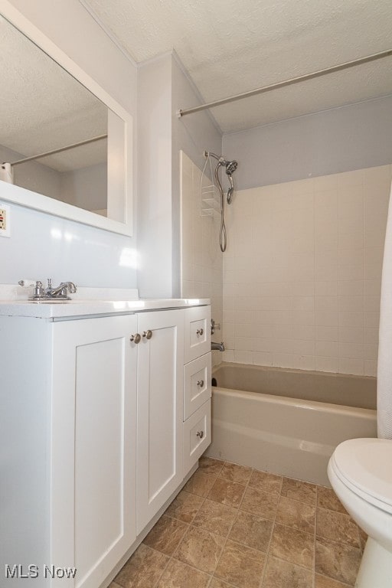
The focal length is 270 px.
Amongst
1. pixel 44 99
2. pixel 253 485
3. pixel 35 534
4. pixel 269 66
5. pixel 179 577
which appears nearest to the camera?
pixel 35 534

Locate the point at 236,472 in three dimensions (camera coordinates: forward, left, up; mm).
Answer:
(1550, -230, -1018)

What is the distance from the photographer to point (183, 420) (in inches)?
48.7

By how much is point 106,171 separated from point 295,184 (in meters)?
1.51

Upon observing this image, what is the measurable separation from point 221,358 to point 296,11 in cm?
224

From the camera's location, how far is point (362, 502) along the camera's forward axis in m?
0.75

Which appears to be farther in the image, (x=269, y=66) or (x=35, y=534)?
(x=269, y=66)

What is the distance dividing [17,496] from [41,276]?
72 cm

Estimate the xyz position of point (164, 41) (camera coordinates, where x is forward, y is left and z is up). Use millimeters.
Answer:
(1513, 177, 1409)

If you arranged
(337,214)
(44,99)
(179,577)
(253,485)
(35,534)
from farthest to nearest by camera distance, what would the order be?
(337,214)
(253,485)
(44,99)
(179,577)
(35,534)

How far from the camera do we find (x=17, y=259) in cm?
100

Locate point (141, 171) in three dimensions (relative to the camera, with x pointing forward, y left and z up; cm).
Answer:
(166, 34, 75)

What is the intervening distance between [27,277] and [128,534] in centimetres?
95

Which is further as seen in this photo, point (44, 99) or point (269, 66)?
point (269, 66)

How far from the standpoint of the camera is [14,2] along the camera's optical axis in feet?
3.29

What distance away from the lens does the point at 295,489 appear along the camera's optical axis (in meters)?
1.41

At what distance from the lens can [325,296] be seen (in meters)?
2.10

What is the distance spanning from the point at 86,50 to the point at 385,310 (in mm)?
1825

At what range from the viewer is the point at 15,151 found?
103cm

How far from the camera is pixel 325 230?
2.10 m

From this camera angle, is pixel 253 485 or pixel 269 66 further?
pixel 269 66

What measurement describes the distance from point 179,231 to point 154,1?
1.09m

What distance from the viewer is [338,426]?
4.62 feet
